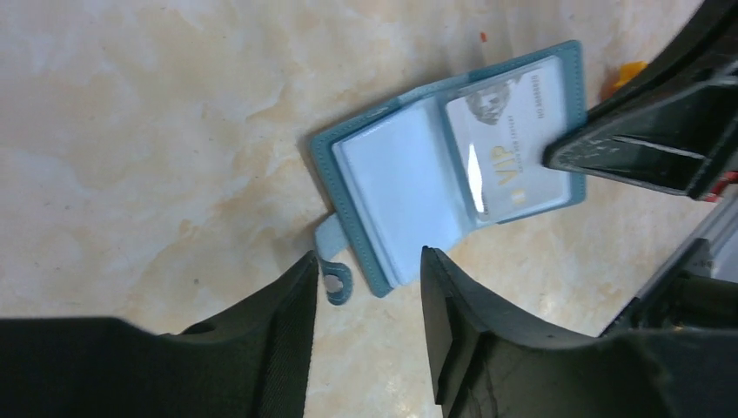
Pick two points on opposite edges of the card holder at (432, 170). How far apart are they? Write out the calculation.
Real size ≈ 16.3 cm
Edge pixels: (316, 231), (584, 105)
Size in the image = √((584 - 316)² + (231 - 105)²) = 296 px
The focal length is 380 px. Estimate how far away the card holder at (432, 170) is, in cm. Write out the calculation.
Depth = focal length × real size / size in the image = 380 × 16.3 / 296 = 20.9 cm
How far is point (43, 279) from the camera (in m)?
0.142
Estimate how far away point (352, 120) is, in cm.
19.7
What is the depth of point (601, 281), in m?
0.375
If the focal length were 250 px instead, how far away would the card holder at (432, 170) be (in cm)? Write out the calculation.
Depth = focal length × real size / size in the image = 250 × 16.3 / 296 = 13.8 cm
